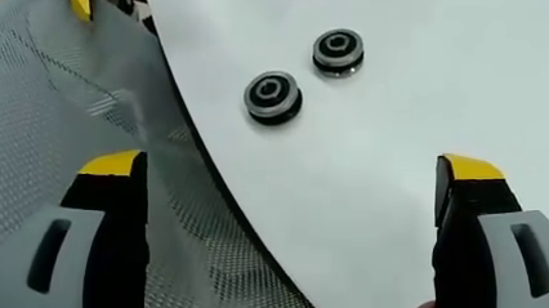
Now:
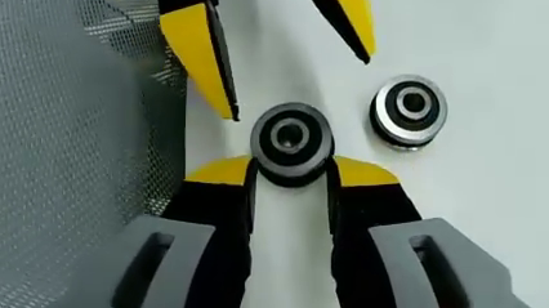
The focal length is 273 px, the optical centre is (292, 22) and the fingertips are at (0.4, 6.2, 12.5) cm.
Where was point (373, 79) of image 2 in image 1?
[308, 47]
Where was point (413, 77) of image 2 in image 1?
[333, 31]
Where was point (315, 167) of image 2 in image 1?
[292, 99]
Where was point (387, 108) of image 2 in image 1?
[322, 52]
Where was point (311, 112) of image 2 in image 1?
[276, 73]
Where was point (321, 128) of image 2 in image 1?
[287, 79]
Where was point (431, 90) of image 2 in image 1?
[346, 33]
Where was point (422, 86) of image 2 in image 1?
[339, 33]
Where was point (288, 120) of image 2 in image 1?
[265, 81]
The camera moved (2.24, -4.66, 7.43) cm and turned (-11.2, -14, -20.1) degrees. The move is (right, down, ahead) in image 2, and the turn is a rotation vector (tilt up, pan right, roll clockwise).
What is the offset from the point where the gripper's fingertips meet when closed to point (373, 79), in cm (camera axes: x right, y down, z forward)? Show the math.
Match in image 1: (308, 47)
Lens distortion: small
Without the rotation = (308, 47) rotated by (11.2, 14, 20.1) degrees = (375, 10)
Disparity in y = 10 - 79 = -69 px
Pixels from centre = 10 - 22 = -12 px
Depth = (focal length × move down - pixels from centre × move ahead) / disparity = (273 × (-4.66) - (-12) × 7.43) / (-69) = (-1272.18 - (-89.16)) / (-69) = -1183.02 / (-69) = 17.1 cm
Right of the camera ≈ 5.3 cm
Down from the camera ≈ 3.7 cm
Offset = (right, down, depth) - fingertips = (5.3, 3.7, 17.1) - (0.4, 6.2, 12.5) = (4.9, -2.5, 4.6) cm
Between the fingers? no
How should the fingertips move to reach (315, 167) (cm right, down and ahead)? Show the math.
Match in image 1: (292, 99)
Lens distortion: too large to triangulate
Depth by eye ≈ 11.7 cm
Right of the camera ≈ 1.1 cm
Down from the camera ≈ 6.9 cm
Offset = (right, down, depth) - fingertips = (1.1, 6.9, 11.7) - (0.4, 6.2, 12.5) = (0.7, 0.7, -0.8) cm
Between the fingers? yes
